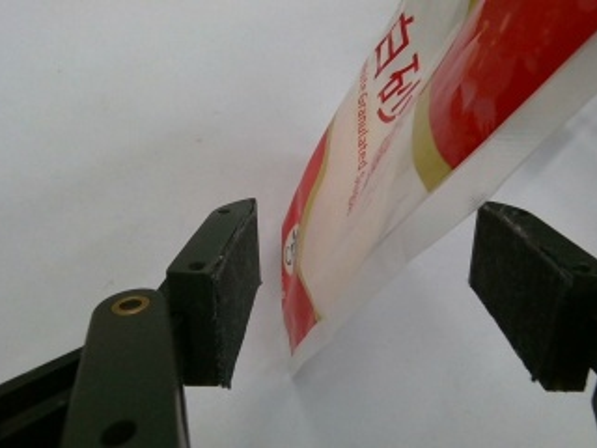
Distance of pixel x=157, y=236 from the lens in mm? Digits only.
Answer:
201
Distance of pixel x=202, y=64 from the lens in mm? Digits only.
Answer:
269
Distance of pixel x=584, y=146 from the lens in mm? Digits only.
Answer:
316
